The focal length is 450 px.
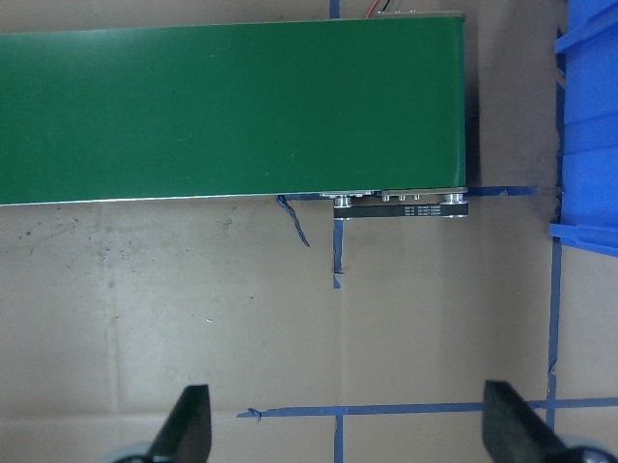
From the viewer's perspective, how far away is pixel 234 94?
1.317ft

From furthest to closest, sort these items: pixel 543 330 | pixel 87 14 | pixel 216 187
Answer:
1. pixel 543 330
2. pixel 87 14
3. pixel 216 187

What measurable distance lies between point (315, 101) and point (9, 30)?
335mm

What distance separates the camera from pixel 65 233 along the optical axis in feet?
1.57

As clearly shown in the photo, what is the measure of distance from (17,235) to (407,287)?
423 millimetres

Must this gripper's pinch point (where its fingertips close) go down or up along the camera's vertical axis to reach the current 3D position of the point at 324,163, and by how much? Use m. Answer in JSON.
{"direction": "up", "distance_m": 0.119}

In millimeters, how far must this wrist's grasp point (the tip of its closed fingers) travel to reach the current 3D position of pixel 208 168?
290

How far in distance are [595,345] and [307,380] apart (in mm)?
322

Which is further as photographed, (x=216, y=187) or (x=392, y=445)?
(x=392, y=445)

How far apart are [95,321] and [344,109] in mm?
347

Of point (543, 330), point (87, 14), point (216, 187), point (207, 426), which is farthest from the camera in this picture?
point (543, 330)

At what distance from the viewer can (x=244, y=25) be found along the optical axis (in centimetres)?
39.5

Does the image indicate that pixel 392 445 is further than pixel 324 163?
Yes

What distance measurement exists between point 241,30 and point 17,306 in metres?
0.38

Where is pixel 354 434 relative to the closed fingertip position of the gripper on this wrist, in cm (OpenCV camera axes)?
(3.7, 17.0, 34.3)

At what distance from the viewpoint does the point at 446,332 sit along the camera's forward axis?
0.49 metres

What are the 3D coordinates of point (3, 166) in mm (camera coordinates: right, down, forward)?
(-278, -59, 404)

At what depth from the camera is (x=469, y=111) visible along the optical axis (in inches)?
18.64

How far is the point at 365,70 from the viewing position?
1.315 ft

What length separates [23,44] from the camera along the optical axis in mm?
396

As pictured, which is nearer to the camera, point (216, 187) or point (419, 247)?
point (216, 187)

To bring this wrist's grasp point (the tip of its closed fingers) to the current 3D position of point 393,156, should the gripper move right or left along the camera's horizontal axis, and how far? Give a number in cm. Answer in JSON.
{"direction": "right", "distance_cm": 6.3}

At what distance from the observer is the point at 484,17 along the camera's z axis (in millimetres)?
465

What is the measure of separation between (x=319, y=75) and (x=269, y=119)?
2.30 inches

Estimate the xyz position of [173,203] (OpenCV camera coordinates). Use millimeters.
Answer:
(-147, -30, 479)

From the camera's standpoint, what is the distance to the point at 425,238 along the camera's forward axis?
0.48 metres

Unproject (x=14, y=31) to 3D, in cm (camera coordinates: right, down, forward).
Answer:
(-30.7, -20.8, 46.2)
